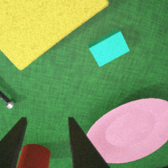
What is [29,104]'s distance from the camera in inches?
8.41

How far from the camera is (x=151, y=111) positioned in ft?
0.75

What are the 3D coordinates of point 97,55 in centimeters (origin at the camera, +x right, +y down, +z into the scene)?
(1.5, -3.0, 16.8)

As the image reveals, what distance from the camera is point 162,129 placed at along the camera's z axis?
0.25 metres

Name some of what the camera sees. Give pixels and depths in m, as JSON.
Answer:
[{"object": "bolt", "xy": [1, 94], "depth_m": 0.190}, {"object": "sponge", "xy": [41, 7], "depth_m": 0.121}, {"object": "cylinder", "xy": [33, 162], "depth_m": 0.230}, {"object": "plate", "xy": [134, 129], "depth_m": 0.250}, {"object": "block", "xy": [108, 47], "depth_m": 0.163}]

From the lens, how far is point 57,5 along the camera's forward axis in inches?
4.79

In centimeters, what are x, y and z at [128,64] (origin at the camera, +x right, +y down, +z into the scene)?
(5.6, -2.3, 19.0)

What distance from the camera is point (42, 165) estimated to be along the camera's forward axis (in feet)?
0.77

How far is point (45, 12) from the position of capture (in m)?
0.12

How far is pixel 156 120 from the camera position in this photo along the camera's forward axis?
242mm

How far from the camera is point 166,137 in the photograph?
251 mm

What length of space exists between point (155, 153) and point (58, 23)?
1.091 ft
